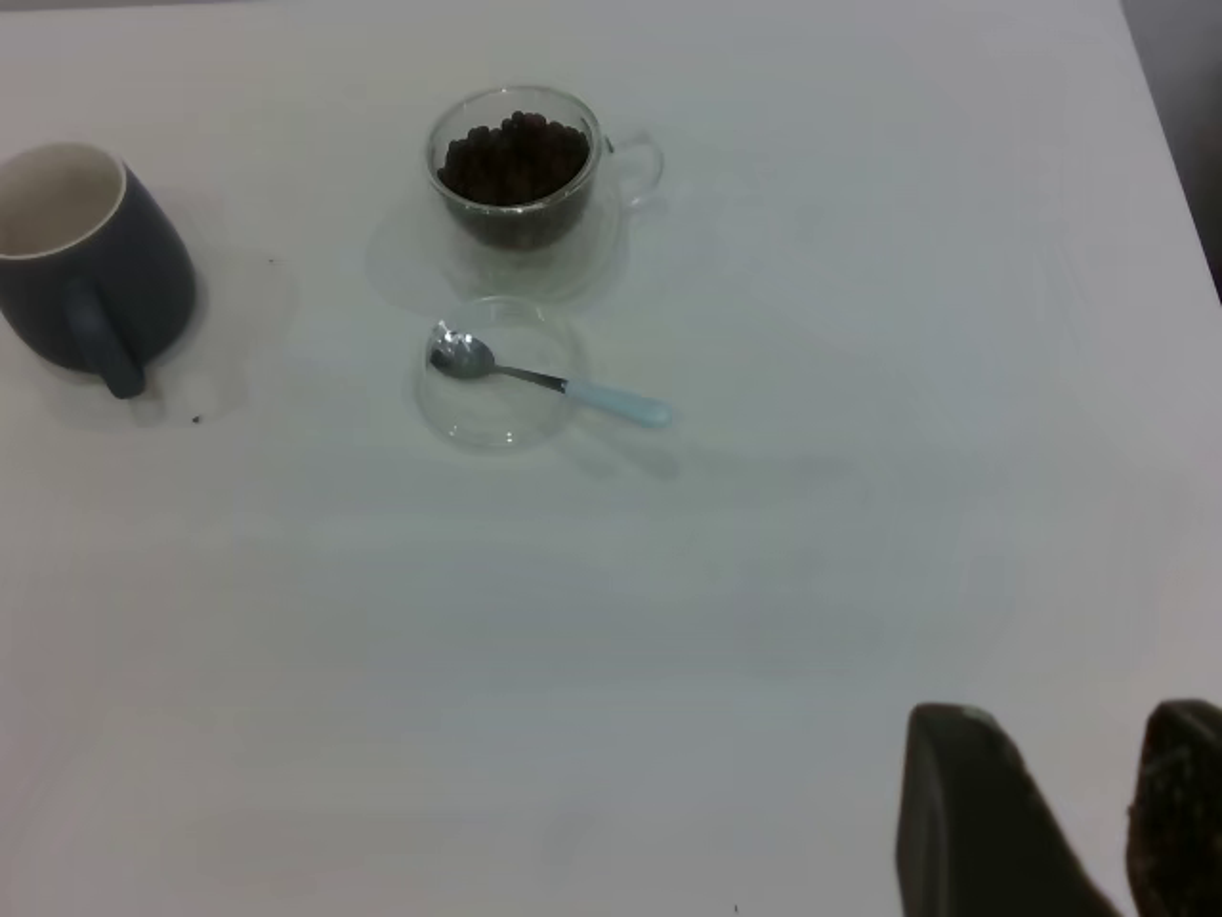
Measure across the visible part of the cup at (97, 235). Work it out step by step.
Actual span ≈ 11.3 cm
Edges: (97, 149), (97, 373)
Span in pixels = 373 − 149 = 224 px
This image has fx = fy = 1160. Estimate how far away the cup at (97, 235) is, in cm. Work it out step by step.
Depth = focal length × actual span ÷ span in pixels = 1160 × 11.3 ÷ 224 = 58.5 cm
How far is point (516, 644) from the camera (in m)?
0.51
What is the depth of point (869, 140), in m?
0.65
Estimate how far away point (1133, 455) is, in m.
0.54
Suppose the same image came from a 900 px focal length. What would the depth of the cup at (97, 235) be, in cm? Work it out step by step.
Depth = focal length × actual span ÷ span in pixels = 900 × 11.3 ÷ 224 = 45.4 cm
